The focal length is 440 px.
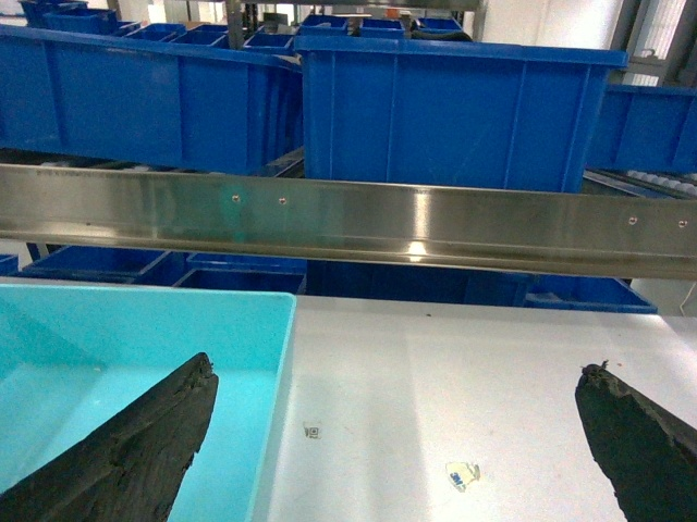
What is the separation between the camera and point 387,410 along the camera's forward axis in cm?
43.7

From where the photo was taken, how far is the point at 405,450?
15.56 inches

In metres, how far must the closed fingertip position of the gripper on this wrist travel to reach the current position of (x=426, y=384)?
0.387

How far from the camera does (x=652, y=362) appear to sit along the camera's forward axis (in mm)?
521

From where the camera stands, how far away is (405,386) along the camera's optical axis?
18.34 inches

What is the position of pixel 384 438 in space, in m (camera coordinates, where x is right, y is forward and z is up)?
(0.026, 0.406, -0.155)

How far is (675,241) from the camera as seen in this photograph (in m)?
0.518

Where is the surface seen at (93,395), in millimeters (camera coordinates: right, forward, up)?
(-266, 439, -124)

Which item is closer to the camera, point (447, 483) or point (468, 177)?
point (447, 483)

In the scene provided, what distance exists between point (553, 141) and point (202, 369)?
0.499 metres

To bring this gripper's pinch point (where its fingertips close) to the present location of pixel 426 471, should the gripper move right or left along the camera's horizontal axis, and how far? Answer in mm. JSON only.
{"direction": "right", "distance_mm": 50}

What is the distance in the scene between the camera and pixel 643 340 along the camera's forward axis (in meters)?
0.557

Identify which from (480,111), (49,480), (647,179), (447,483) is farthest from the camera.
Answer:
(647,179)

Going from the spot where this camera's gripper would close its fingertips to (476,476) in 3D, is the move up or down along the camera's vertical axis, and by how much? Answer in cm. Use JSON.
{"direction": "down", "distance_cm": 15.3}

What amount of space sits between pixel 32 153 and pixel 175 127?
10.26 inches

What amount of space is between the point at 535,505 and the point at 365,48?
453 millimetres

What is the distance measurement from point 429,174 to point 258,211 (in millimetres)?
207

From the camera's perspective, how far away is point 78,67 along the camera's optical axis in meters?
0.611

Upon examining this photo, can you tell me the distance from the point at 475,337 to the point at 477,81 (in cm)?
29.7

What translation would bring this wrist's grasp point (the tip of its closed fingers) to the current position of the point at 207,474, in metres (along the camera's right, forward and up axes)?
(-0.135, 0.268, -0.149)

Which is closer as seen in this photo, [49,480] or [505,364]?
[49,480]

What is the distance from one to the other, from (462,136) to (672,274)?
0.310 metres

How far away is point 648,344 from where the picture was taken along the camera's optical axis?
1.808ft

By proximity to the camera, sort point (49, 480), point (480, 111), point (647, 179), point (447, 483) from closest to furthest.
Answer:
point (49, 480) < point (447, 483) < point (480, 111) < point (647, 179)

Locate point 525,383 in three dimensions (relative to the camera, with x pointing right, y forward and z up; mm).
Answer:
(183, 478, -122)

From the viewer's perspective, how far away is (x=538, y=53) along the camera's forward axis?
0.446 m
